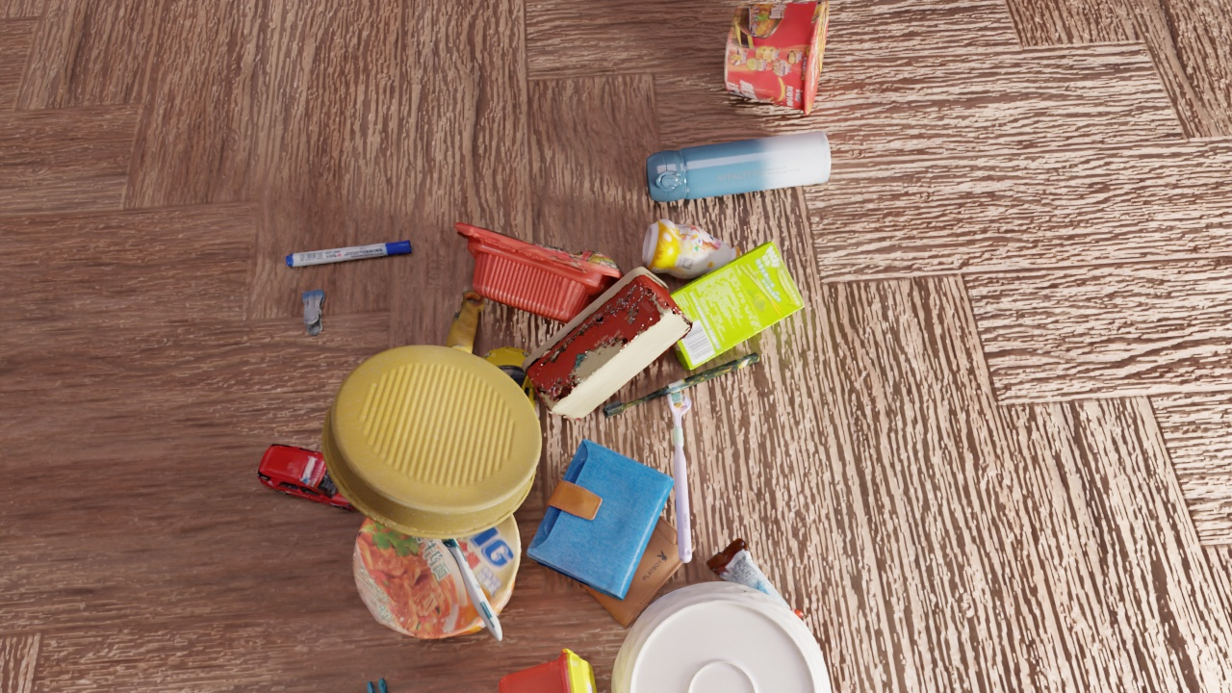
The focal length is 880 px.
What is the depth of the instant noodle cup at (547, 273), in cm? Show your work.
Edge pixels: (459, 234), (621, 272)
True size across the line of sight ≈ 18.1 cm
Size in pixels = √((621 − 459)² + (272 − 234)²) = 166 px
Distance = focal length × true size ÷ size in pixels = 880 × 18.1 ÷ 166 = 96.0 cm
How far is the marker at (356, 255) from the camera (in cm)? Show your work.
Edge pixels: (285, 261), (411, 246)
True size across the line of sight ≈ 15.0 cm
Size in pixels = √((411 − 285)² + (261 − 246)²) = 127 px
Distance = focal length × true size ÷ size in pixels = 880 × 15.0 ÷ 127 = 103.9 cm
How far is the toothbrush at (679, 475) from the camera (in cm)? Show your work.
Edge pixels: (677, 390), (689, 560)
True size across the line of sight ≈ 17.6 cm
Size in pixels = √((689 − 677)² + (560 − 390)²) = 170 px
Distance = focal length × true size ÷ size in pixels = 880 × 17.6 ÷ 170 = 91.1 cm
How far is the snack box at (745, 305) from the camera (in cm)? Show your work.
Edge pixels: (674, 347), (794, 280)
True size across the line of sight ≈ 15.3 cm
Size in pixels = √((794 − 674)² + (347 − 280)²) = 137 px
Distance = focal length × true size ÷ size in pixels = 880 × 15.3 ÷ 137 = 98.3 cm
